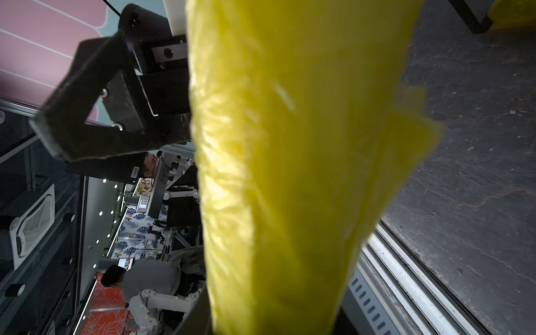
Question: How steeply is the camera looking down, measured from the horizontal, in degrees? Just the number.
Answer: 28

